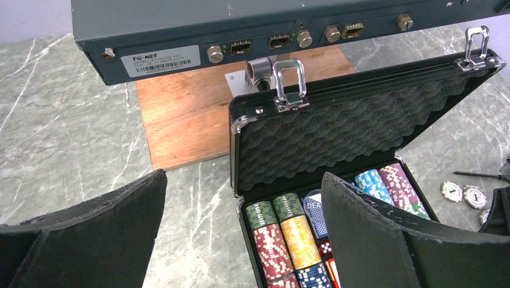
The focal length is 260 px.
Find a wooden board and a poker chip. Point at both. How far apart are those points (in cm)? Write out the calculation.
Wooden board: at (186, 97), depth ≈ 49.4 cm
Poker chip: at (450, 189), depth ≈ 46.3 cm
Difference in the image plane ≈ 51.2 cm
Depth difference = 49.4 − 46.3 = 3.1 cm
Distance = √(difference in the image plane² + depth difference²) = √(51.2² + 3.1²) = 51.3 cm
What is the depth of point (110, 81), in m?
0.177
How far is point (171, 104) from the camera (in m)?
0.484
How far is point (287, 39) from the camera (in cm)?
19.2
